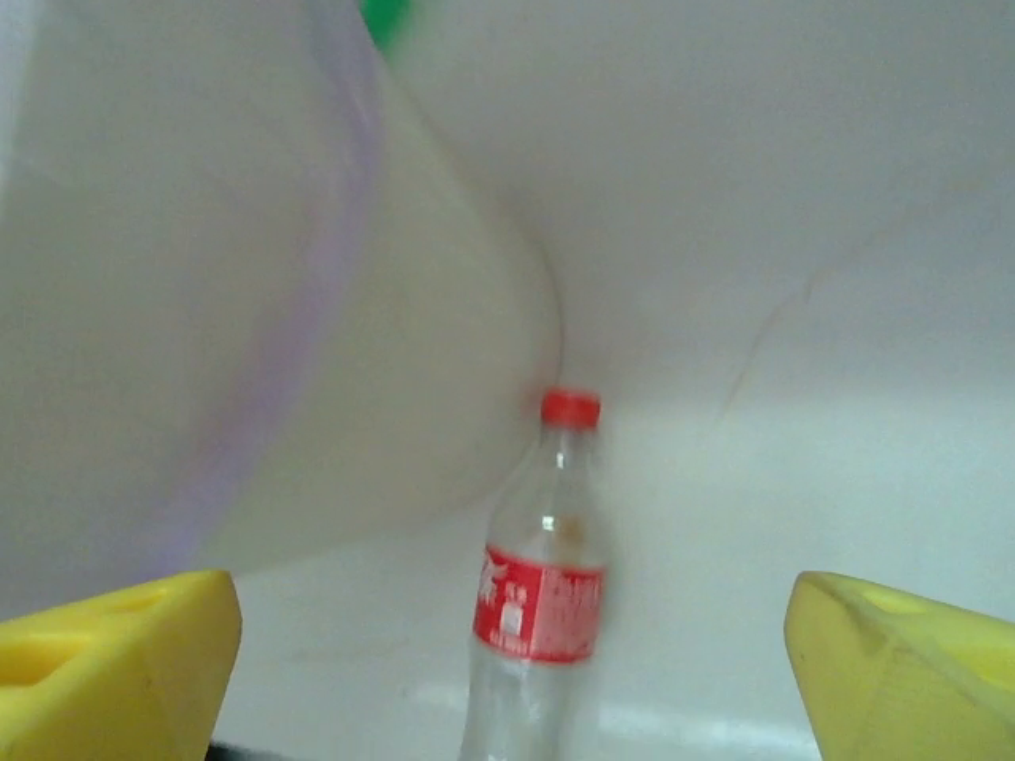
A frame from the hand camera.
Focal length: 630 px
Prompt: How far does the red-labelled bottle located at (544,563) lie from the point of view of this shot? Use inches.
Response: 11.3

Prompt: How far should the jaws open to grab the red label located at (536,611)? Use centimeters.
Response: 5.8

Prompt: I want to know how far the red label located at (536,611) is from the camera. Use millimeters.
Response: 285

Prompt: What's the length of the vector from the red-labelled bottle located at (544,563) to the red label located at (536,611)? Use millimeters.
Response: 22

